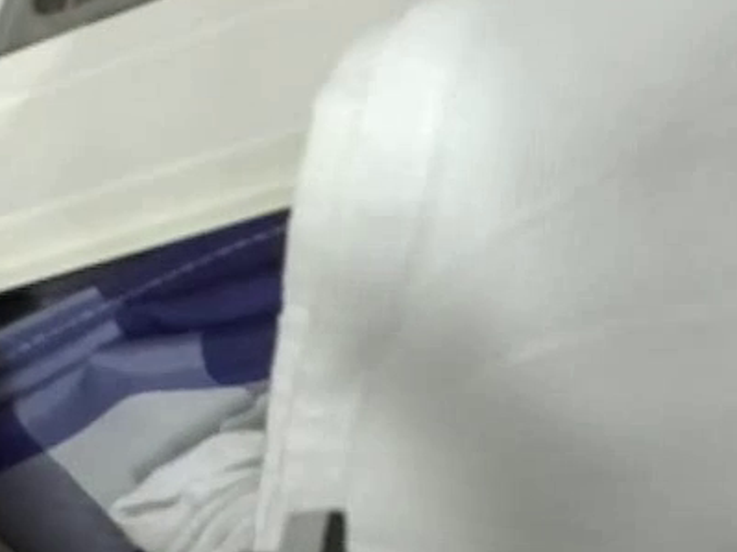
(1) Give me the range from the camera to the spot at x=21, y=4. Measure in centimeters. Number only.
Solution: 35.0
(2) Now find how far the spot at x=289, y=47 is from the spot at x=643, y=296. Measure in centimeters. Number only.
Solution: 9.3
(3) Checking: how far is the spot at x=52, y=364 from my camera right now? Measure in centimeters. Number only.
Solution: 29.4
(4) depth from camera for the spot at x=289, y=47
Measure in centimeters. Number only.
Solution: 27.8
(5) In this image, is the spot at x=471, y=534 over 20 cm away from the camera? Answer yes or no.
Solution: Yes.
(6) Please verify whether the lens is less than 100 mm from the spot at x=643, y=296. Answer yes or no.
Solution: No.
